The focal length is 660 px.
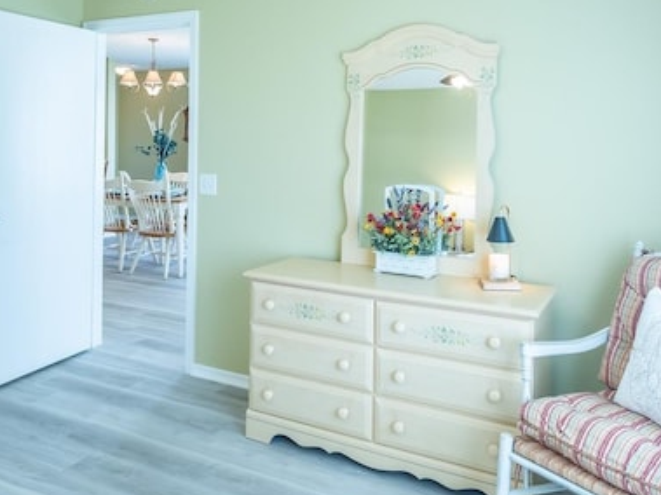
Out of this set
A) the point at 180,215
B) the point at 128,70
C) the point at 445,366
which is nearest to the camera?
the point at 445,366

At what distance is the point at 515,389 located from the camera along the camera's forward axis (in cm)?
241

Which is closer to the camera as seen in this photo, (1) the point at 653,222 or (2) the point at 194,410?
(1) the point at 653,222

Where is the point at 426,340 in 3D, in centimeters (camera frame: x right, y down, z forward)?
(38, 37, 259)

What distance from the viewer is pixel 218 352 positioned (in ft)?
12.6

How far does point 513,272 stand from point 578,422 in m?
1.00

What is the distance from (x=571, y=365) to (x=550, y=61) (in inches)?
51.1

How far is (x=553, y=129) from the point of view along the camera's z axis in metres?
2.80

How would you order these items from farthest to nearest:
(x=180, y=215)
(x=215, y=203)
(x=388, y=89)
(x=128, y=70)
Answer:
1. (x=128, y=70)
2. (x=180, y=215)
3. (x=215, y=203)
4. (x=388, y=89)

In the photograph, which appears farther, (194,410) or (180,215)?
(180,215)

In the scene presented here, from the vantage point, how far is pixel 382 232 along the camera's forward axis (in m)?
3.01

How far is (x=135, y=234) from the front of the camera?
25.4 ft

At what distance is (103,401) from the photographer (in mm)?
3506

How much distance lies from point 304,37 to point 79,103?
1531mm

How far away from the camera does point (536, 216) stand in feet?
9.40

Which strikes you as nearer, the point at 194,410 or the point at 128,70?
the point at 194,410

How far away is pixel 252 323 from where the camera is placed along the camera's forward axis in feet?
9.91

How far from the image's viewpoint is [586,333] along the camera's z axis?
279 centimetres

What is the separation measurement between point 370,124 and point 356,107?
0.11 metres

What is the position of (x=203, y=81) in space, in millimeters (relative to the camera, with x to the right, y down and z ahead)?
(-714, -937, 3733)

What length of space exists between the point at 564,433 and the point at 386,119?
1.73 m

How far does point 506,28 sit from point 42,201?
8.84 feet

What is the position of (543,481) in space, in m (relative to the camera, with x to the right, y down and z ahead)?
(0.85, 0.94, 2.63)
